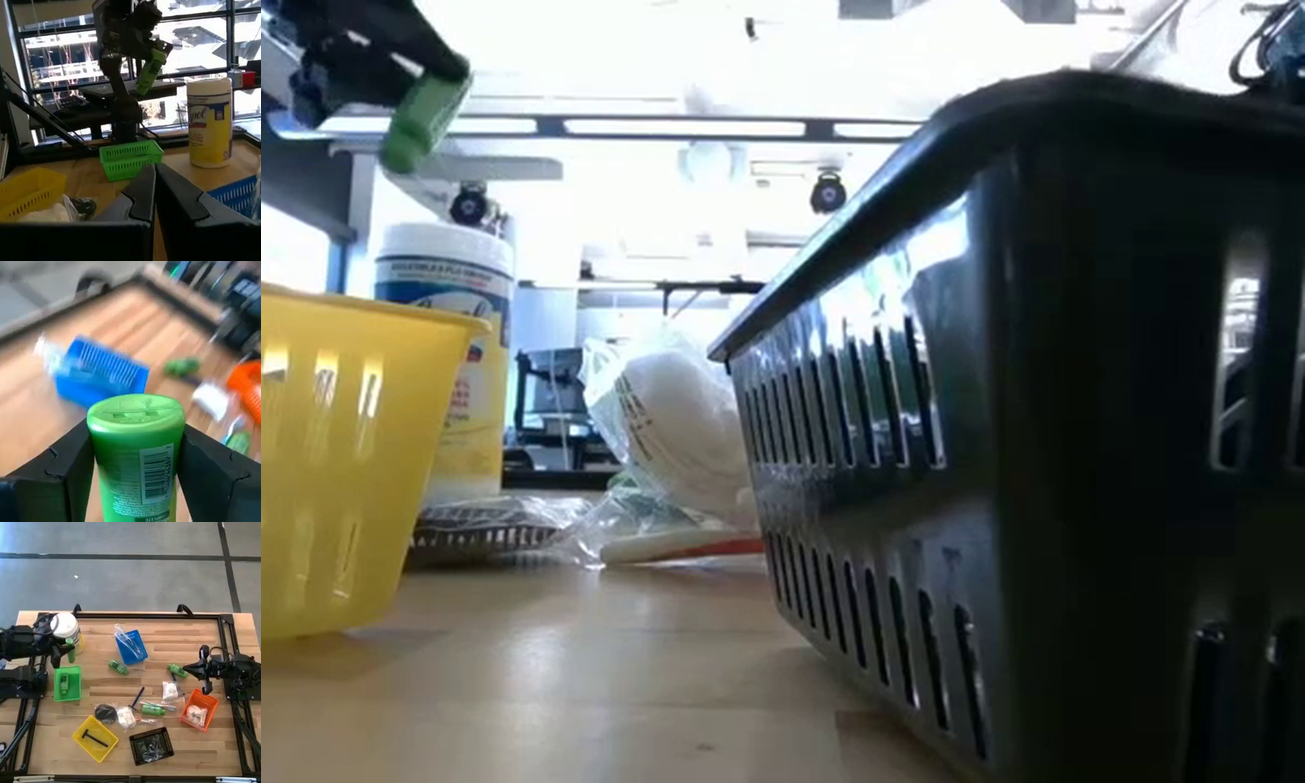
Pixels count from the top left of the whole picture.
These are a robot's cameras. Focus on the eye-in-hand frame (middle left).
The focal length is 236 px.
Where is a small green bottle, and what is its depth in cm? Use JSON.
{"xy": [136, 453], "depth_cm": 8.3}
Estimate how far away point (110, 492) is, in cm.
9.4
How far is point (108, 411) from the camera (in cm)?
9.5
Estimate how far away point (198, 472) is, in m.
0.07
